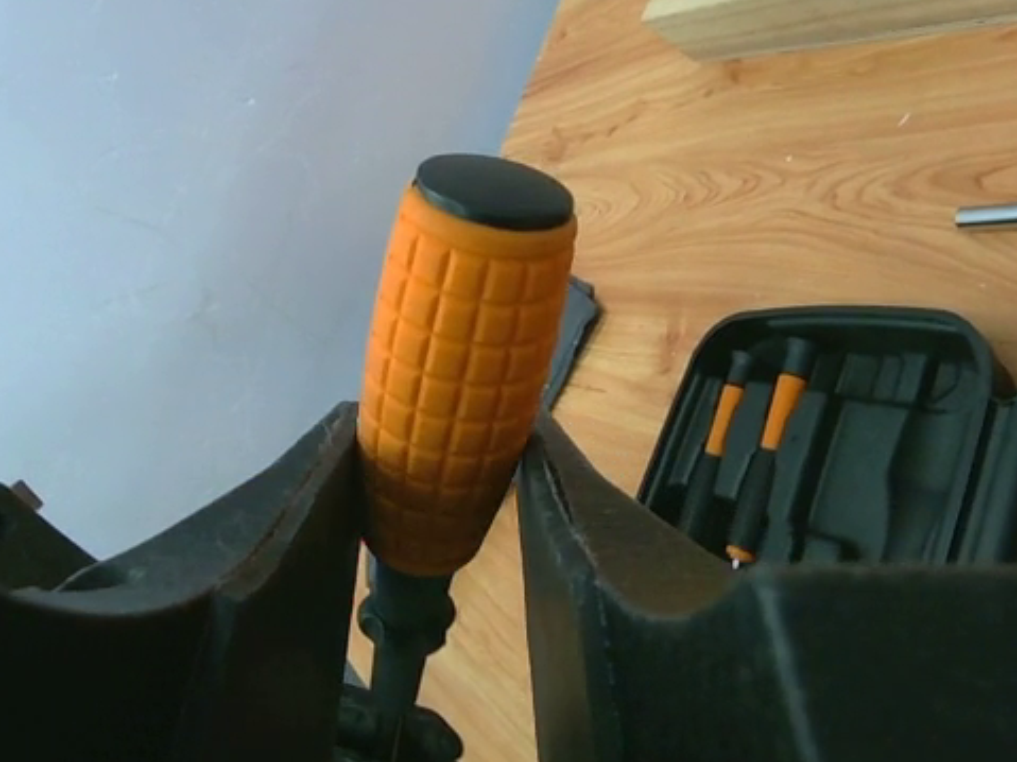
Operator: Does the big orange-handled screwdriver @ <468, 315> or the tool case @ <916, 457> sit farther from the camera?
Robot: The tool case is further.
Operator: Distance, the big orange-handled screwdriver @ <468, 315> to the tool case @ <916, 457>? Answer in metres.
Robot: The distance is about 0.251 metres.
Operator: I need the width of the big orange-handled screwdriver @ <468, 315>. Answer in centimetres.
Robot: Probably around 2.4 centimetres.
